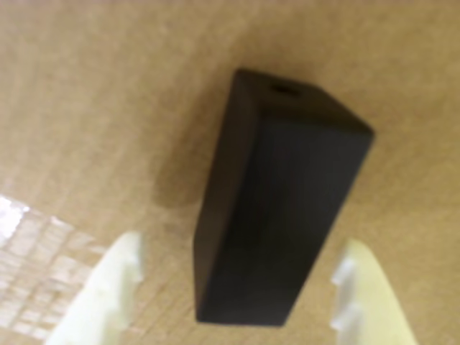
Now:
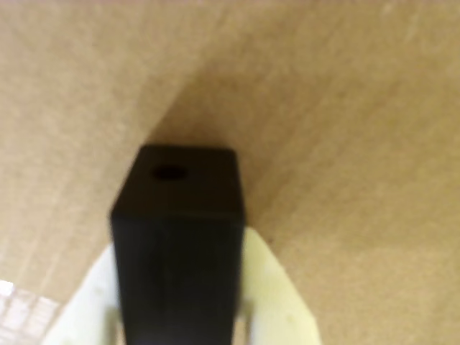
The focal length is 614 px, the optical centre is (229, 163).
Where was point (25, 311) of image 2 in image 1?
[34, 235]
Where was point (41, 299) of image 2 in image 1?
[53, 221]
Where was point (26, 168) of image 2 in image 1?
[57, 69]
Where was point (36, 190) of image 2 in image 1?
[64, 95]
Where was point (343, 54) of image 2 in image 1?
out of view
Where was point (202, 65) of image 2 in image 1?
out of view
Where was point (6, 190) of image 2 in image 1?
[33, 93]
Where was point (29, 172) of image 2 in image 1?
[59, 74]
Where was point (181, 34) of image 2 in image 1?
out of view
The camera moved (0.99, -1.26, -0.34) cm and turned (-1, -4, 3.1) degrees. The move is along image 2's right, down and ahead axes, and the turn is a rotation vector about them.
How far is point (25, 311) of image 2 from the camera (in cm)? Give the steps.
In image 1: (34, 235)
Lens distortion: small
With the camera's turn undone = (34, 235) rotated by (1, 4, -3.1) degrees = (84, 232)
Shift in y = 232 − 311 = -79 px
Pixels from centre = 232 − 163 = 69 px
Depth = (focal length × move down − pixels from centre × move ahead) ÷ shift = (614 × (-1.26) − 69 × (-0.34)) ÷ (-79) = (-773.64 − (-23.46)) ÷ (-79) = -750.18 ÷ (-79) = 9.5 cm
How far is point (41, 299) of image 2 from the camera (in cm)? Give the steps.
In image 1: (53, 221)
Lens distortion: small
With the camera's turn undone = (53, 221) rotated by (1, 4, -3.1) degrees = (102, 217)
Shift in y = 217 − 299 = -82 px
Pixels from centre = 217 − 163 = 54 px
Depth = (focal length × move down − pixels from centre × move ahead) ÷ shift = (614 × (-1.26) − 54 × (-0.34)) ÷ (-82) = (-773.64 − (-18.36)) ÷ (-82) = -755.28 ÷ (-82) = 9.2 cm
